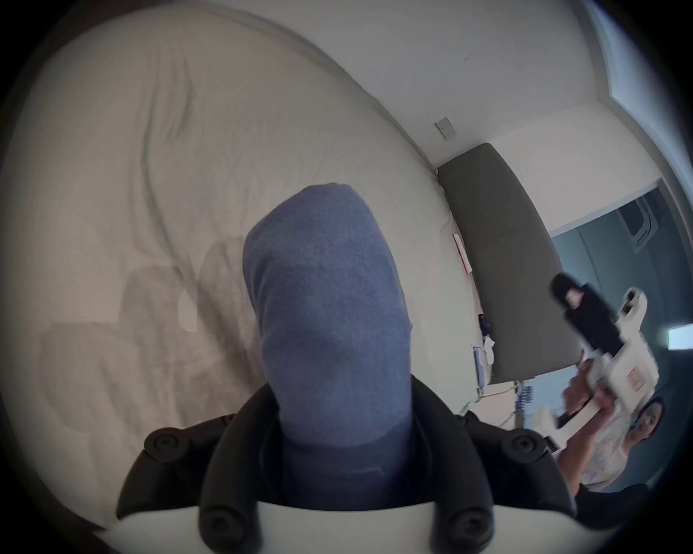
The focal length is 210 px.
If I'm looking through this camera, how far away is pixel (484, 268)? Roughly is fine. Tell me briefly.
Pixel (484, 268) has a depth from the camera of 0.96 m.

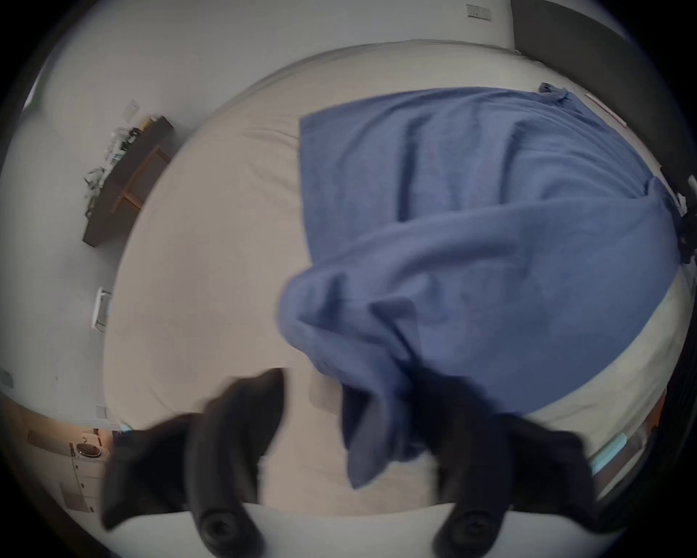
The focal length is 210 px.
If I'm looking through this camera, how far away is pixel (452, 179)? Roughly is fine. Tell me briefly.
Pixel (452, 179) has a depth from the camera of 0.19 m.

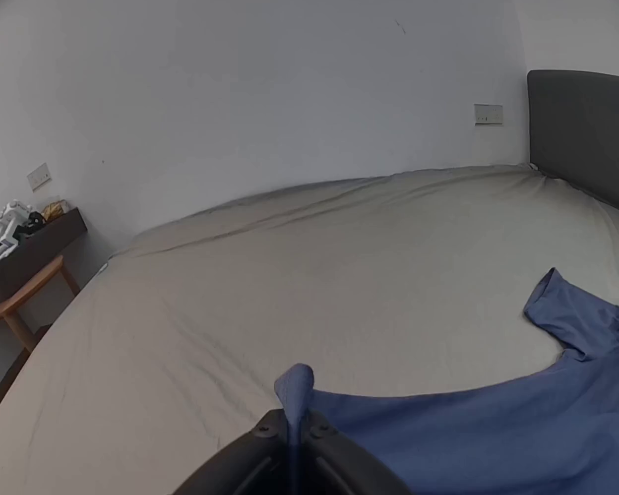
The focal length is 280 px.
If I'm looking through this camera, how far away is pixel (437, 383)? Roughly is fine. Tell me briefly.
Pixel (437, 383) has a depth from the camera of 0.30 m.

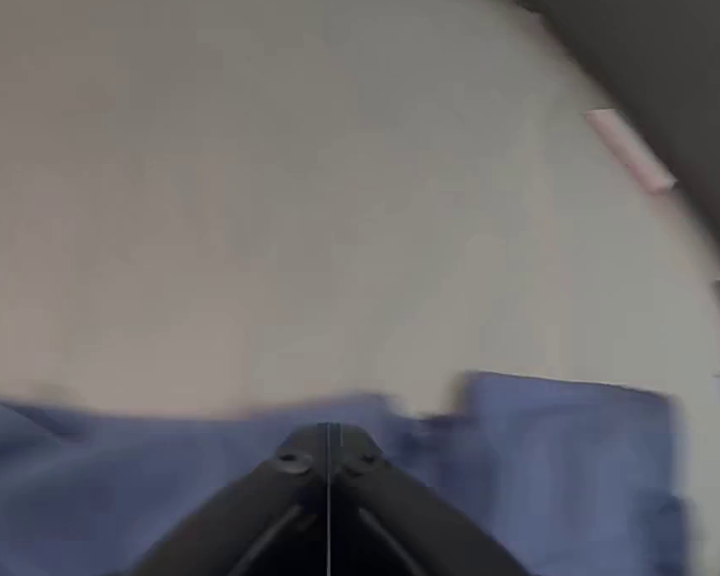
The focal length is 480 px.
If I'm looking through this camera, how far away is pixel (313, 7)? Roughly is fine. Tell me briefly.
Pixel (313, 7) has a depth from the camera of 0.48 m.

